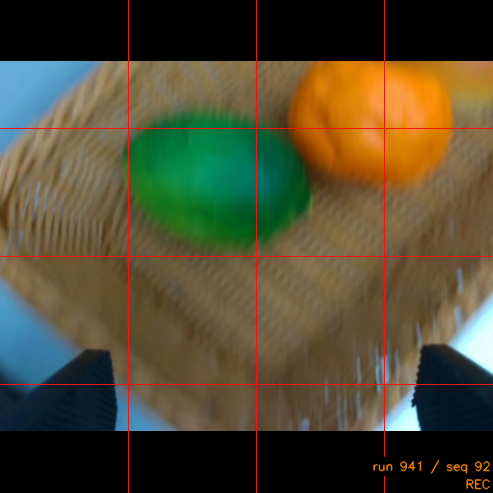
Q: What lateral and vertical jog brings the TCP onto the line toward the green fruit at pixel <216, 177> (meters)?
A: Left 0.018 m, up 0.026 m
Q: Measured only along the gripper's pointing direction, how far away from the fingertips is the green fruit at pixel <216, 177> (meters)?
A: 0.095 m
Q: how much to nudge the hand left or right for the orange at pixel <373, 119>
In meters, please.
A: Right 0.042 m
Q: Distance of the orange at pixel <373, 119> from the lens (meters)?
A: 0.171 m
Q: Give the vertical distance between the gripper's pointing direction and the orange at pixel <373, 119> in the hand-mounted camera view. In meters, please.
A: Up 0.052 m
